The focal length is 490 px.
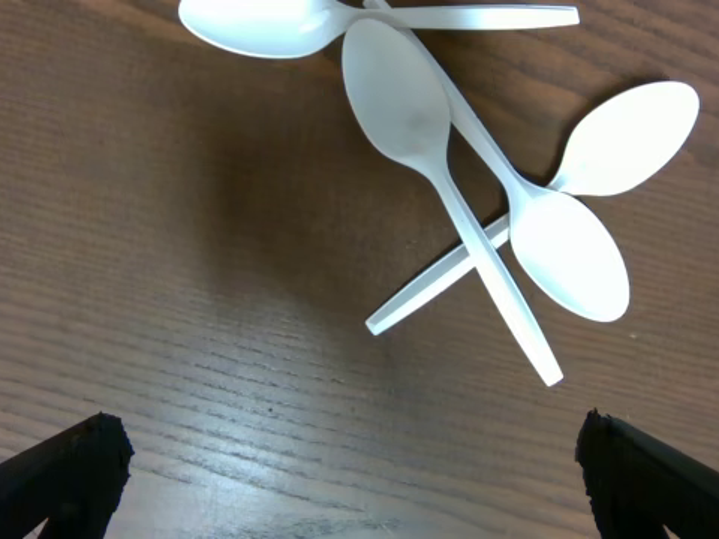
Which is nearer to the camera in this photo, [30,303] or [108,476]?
[108,476]

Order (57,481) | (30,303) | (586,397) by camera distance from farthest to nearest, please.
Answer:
1. (586,397)
2. (30,303)
3. (57,481)

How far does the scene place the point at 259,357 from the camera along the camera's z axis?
0.669 ft

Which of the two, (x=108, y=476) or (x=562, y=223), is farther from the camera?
(x=562, y=223)

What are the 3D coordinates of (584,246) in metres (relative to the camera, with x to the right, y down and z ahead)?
(0.094, -0.010, 0.206)

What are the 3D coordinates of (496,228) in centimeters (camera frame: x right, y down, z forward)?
(5.9, -1.8, 21.2)

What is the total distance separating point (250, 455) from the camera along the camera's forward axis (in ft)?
0.669

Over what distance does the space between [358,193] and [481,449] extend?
12.5 cm

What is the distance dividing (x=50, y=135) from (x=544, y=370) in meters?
0.229

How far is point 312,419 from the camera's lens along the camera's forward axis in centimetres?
20.7

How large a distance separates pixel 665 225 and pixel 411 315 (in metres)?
0.126

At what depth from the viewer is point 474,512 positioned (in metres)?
0.216

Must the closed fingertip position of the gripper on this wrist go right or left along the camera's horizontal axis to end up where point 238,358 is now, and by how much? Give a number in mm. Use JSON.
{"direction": "left", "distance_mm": 48}

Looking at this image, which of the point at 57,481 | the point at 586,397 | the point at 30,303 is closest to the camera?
the point at 57,481

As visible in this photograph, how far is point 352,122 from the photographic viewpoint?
20.7 centimetres

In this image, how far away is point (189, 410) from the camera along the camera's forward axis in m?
0.201

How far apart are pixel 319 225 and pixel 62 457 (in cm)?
14.4

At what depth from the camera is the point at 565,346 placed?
22.0 cm

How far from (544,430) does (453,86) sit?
157 millimetres

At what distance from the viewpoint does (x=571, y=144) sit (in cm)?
21.2

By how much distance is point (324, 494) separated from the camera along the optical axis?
0.683 feet

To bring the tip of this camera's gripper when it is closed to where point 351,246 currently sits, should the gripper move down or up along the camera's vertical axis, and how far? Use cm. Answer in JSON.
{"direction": "up", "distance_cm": 4.4}

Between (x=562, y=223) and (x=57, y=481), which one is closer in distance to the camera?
(x=57, y=481)

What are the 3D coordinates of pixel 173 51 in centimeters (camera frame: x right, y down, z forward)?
(-7.7, -9.0, 19.8)

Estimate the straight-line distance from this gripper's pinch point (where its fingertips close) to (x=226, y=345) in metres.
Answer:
0.119

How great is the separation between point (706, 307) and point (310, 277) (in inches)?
7.26

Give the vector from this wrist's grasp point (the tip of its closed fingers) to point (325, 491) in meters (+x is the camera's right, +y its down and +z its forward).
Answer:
(-0.012, 0.062, 0.113)
